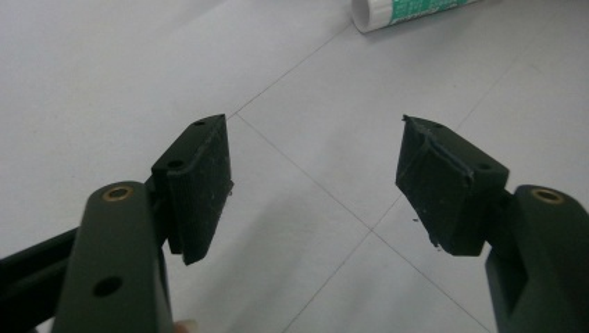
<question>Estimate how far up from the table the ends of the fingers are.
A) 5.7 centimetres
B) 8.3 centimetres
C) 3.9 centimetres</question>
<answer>C)</answer>
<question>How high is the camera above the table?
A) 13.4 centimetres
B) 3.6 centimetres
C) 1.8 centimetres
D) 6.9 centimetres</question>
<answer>A)</answer>
